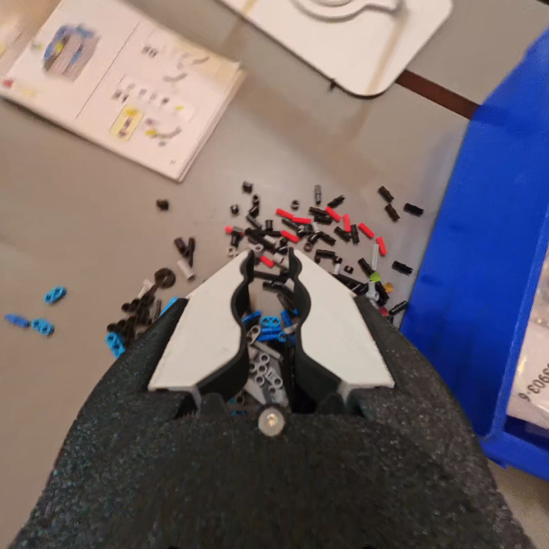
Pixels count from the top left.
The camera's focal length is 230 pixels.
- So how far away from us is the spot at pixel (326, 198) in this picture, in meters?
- approximately 0.208 m
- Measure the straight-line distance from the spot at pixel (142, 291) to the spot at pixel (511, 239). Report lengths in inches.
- approximately 9.3 in
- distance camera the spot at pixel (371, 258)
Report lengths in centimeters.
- approximately 19.7 cm
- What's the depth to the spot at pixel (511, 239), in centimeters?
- approximately 11.5 cm
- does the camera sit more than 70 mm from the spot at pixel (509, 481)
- yes
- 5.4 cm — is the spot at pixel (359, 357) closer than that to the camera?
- no
